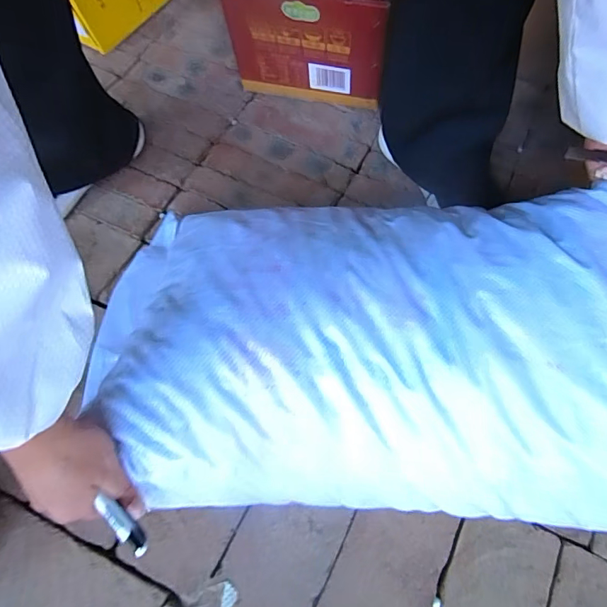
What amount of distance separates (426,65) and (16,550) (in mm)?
712

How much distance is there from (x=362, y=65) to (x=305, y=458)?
56.5cm

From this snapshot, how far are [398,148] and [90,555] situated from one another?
1.995ft

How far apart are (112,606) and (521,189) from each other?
743 millimetres

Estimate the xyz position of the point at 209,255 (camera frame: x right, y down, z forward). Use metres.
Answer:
(-0.089, -0.049, 0.440)

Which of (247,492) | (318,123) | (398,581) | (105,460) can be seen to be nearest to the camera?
(105,460)

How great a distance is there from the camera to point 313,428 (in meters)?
0.368

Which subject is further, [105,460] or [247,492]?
[247,492]

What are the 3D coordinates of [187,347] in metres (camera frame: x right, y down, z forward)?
(-0.096, 0.036, 0.386)

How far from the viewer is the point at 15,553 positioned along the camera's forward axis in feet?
1.683

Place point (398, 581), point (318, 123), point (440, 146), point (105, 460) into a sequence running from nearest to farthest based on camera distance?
point (105, 460) → point (398, 581) → point (440, 146) → point (318, 123)

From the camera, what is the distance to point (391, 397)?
1.185 feet

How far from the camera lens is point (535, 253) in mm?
362

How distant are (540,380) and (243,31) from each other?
0.618m

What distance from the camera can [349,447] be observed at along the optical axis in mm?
367

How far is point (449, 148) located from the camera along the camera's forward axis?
20.50 inches

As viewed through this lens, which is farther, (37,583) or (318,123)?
(318,123)

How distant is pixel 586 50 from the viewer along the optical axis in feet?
0.916

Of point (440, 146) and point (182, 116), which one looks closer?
point (440, 146)

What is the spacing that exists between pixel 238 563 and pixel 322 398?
0.253 meters

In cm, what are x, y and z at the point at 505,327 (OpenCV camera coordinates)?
(17.3, 2.0, 35.1)

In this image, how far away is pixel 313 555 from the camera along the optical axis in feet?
1.609

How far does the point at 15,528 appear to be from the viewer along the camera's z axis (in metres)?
0.520
